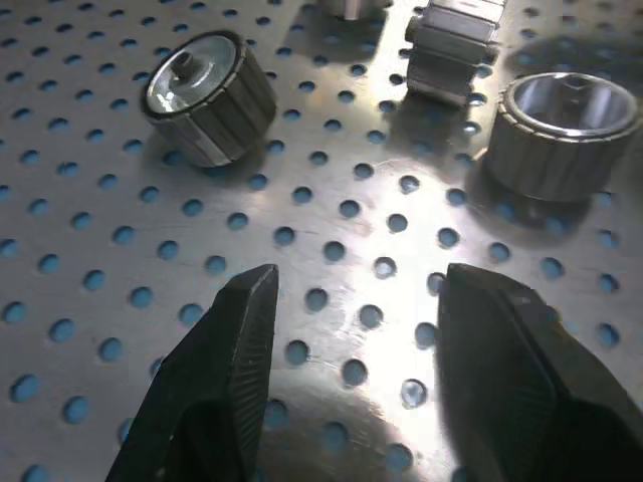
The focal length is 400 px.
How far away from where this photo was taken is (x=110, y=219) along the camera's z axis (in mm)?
137

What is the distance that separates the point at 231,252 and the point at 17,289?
7.0cm

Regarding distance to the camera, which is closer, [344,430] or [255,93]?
[344,430]

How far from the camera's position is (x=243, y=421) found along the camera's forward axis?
0.068m

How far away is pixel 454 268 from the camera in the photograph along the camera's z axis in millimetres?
107

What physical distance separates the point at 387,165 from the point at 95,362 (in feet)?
0.372

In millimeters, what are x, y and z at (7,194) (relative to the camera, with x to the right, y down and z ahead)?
(-116, -18, 143)

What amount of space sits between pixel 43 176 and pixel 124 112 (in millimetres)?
40

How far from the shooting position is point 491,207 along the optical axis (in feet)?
0.432

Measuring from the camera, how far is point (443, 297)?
10.9 cm

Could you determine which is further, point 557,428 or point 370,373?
point 370,373

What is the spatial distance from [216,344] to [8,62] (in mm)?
195

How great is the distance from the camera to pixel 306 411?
0.336 feet

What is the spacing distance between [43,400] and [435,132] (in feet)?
0.507

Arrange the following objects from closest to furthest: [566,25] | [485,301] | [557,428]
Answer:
[557,428]
[485,301]
[566,25]

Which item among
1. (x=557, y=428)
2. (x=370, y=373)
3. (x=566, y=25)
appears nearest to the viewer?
(x=557, y=428)

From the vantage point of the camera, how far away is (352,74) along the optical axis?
0.167 meters

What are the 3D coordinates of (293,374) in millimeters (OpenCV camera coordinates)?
(-8, 36, 108)

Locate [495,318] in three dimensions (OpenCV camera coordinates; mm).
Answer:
(34, 15, 77)

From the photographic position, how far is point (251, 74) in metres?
0.134

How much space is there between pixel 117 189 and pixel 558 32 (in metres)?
0.197

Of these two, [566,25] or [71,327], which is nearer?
[71,327]

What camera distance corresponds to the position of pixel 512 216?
0.425ft
